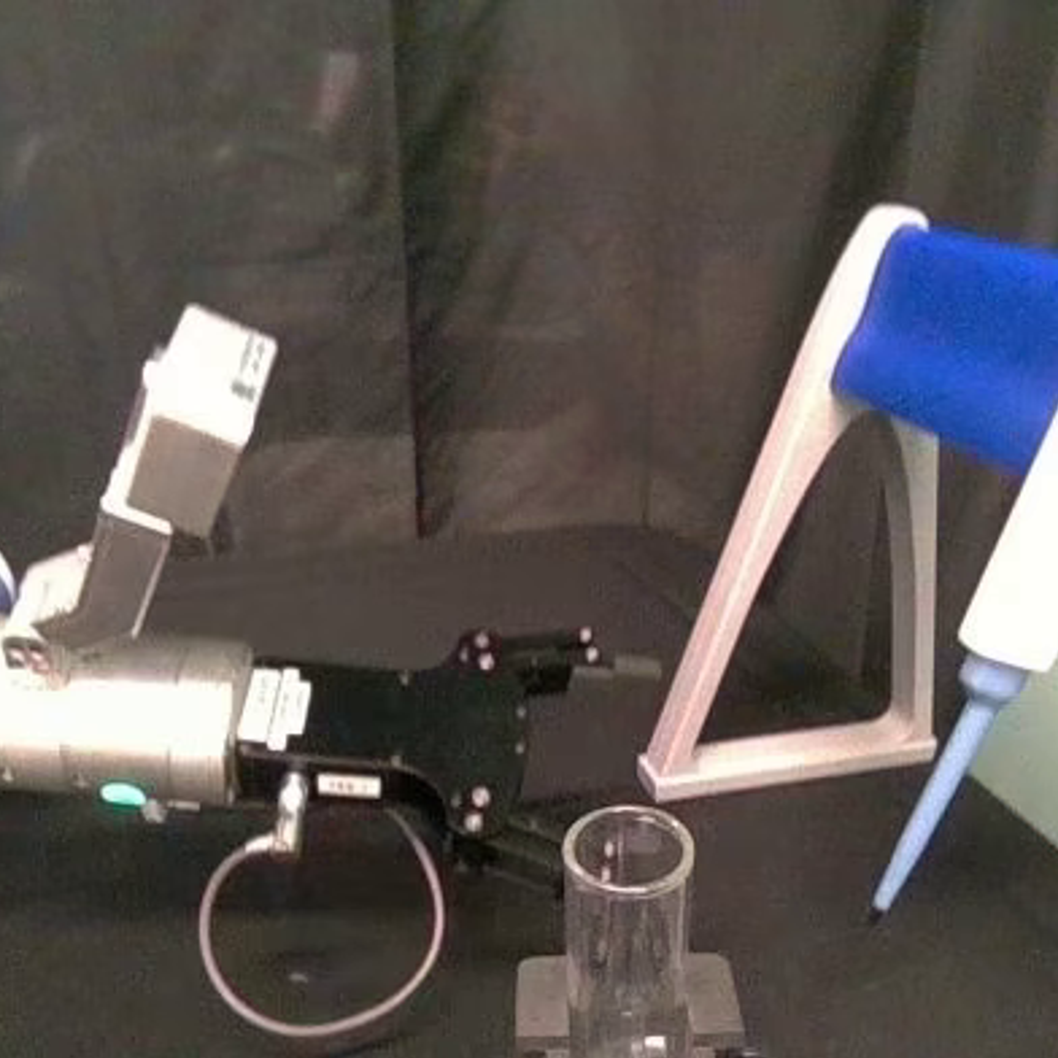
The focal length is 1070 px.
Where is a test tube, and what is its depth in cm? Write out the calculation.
Position in the image: (627, 851)
Edges: (569, 1008), (685, 1005)
Span in pixels = sqrt((685 - 569)^2 + (1008 - 1005)^2) = 116 px
Physical span ≈ 1.6 cm
Depth = focal length * physical span / span in pixels = 1070 * 1.6 / 116 = 14.8 cm
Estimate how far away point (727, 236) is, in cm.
76.6
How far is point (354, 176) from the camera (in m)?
0.670
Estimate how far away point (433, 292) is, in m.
0.731
